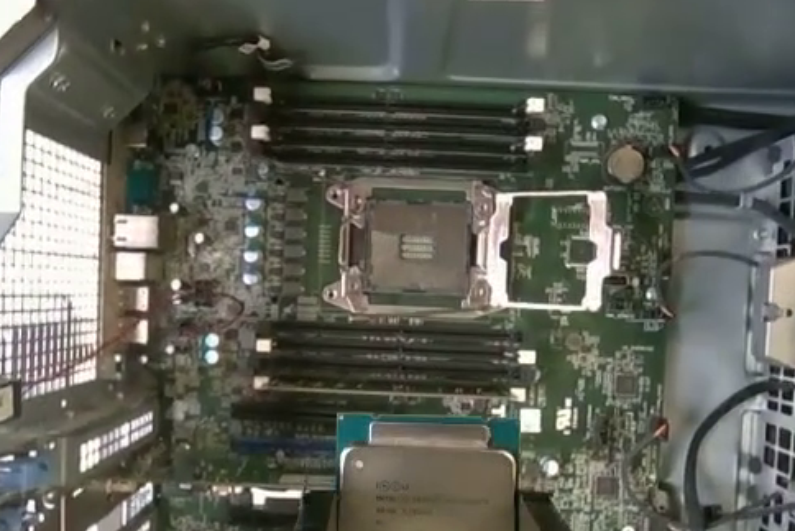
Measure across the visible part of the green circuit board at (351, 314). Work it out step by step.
Real size ≈ 28.1 cm
Opposite edges: (168, 311), (664, 321)
Apparent size = sqrt((664 - 168)^2 + (321 - 311)^2) = 496 px
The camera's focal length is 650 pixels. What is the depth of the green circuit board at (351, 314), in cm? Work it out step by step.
Depth = focal length * real size / apparent size = 650 * 28.1 / 496 = 36.8 cm
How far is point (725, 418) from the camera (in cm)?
38.5
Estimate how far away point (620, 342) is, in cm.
36.9
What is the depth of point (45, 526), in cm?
26.4
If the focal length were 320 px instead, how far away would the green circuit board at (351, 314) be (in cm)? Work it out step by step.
Depth = focal length * real size / apparent size = 320 * 28.1 / 496 = 18.1 cm
